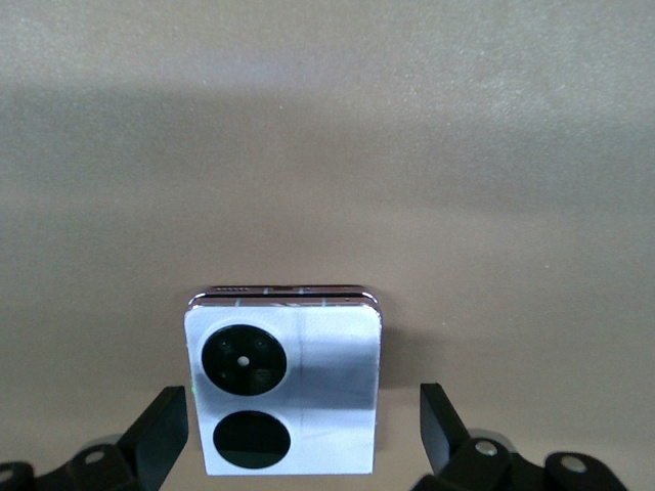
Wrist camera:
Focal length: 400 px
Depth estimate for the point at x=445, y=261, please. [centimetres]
15.1 cm
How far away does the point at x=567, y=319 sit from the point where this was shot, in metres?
0.160 m
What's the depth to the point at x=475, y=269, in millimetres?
152 mm
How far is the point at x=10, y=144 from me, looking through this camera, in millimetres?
135 mm
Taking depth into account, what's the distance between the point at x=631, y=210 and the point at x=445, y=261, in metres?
0.070 m
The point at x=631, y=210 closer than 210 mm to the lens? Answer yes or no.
yes
